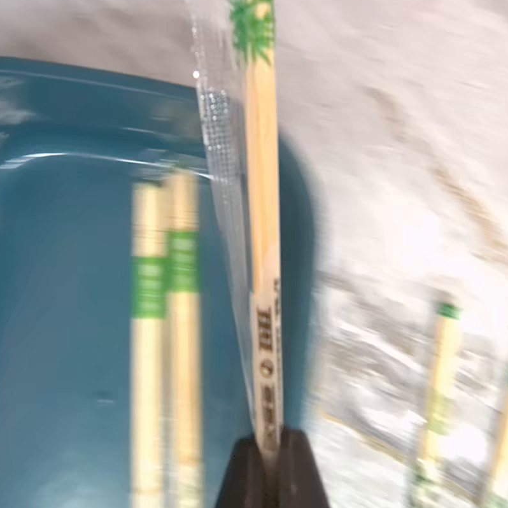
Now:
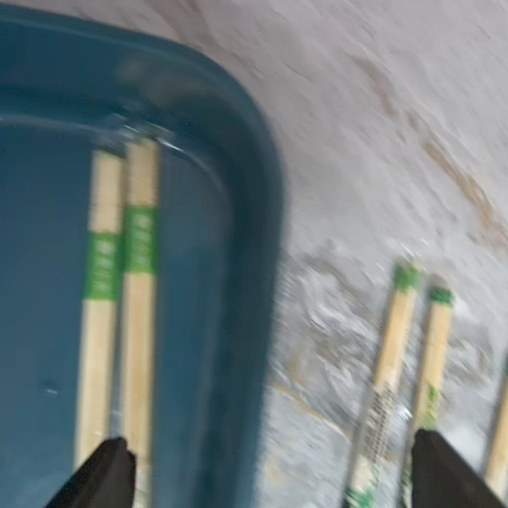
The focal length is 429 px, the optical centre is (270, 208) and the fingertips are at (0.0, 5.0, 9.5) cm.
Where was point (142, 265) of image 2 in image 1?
[185, 285]
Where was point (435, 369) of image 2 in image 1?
[445, 379]
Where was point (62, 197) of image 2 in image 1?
[109, 224]
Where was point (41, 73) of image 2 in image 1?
[91, 116]
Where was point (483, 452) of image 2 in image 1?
[488, 455]
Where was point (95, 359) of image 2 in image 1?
[146, 372]
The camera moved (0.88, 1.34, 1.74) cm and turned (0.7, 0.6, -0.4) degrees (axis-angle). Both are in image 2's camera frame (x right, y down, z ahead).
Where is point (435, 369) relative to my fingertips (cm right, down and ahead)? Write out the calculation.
Same point in image 1: (445, 379)
Lens distortion: small, but non-square pixels can throw off triangulation
Depth ≈ 19.6 cm
Right of the camera ≈ 7.6 cm
Down from the camera ≈ 6.9 cm
From the fingertips = (right, down, depth) - fingertips = (7.6, 6.9, 19.6) - (0.0, 5.0, 9.5) = (7.6, 1.9, 10.1) cm
Between the fingers? no
